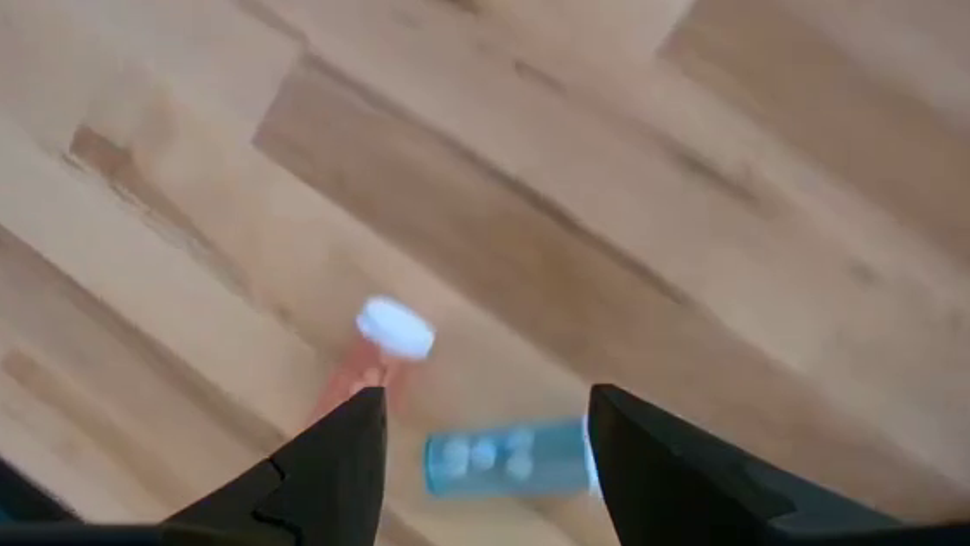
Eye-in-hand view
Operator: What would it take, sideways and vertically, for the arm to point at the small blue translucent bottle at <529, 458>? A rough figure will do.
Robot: You point straight at the small blue translucent bottle at <529, 458> after moving 20 millimetres right and 65 millimetres down.
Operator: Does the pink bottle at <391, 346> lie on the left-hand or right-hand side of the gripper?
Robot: Aligning the TCP with the pink bottle at <391, 346> requires a shift to the left.
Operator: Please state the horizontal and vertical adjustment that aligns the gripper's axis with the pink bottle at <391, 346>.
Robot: The in-plane displacement from the gripper axis to the pink bottle at <391, 346> amounts to 28 millimetres left and 23 millimetres down.
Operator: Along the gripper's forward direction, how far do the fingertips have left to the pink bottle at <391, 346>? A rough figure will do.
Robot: The approach-axis offset between the TCP and the pink bottle at <391, 346> is 79 millimetres.
